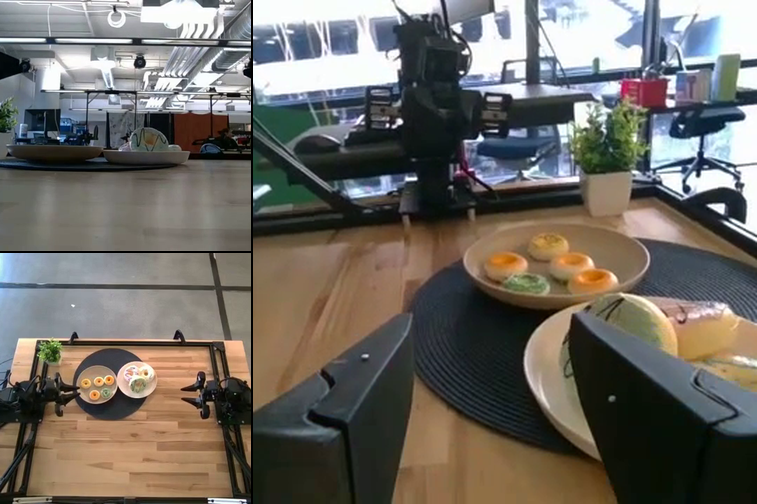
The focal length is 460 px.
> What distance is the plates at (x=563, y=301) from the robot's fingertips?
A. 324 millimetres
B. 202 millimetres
A
